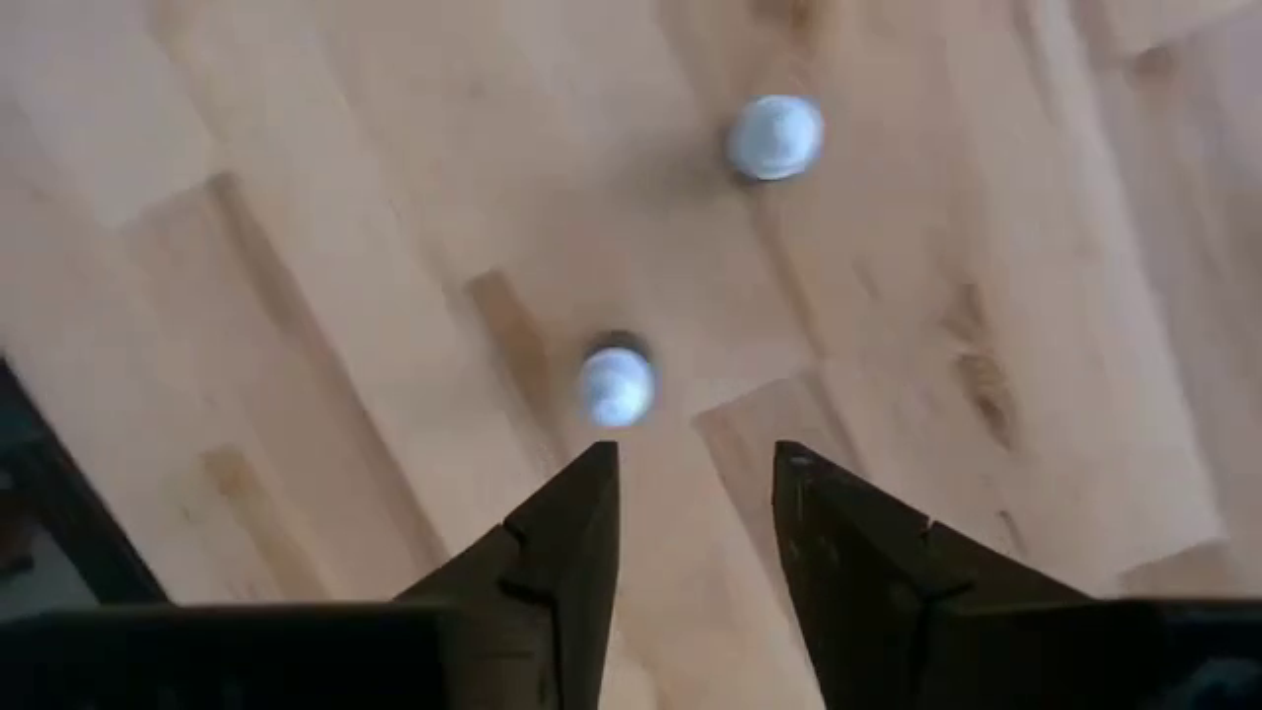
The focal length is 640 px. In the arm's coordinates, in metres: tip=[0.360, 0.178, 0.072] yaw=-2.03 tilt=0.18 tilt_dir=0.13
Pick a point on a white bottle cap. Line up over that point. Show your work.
White bottle cap: at (777, 131)
Going straight down, the gripper lands at: (700, 367)
Offset right in the picture ~ 0.015 m
Offset up in the picture ~ 0.060 m
Picture right, in the arm's axes = (cos(yaw), sin(yaw)) = (cos(-2.03), sin(-2.03)) = (-0.443, -0.896)
Picture up, in the arm's axes = (-sin(yaw), cos(yaw)) = (0.896, -0.443)
Move = offset right * picture right + offset up * picture up = 0.015 * (-0.443, -0.896) + 0.060 * (0.896, -0.443) = (0.047, -0.040) m
Goal = tip + move = (0.360, 0.178) + (0.047, -0.040) = (0.407, 0.138) m
Distance to move = sqrt(0.047**2 + (-0.040)**2) = 0.062 m
Lined up already (within 0.02 m)? 0.062 >= 0.02, so no
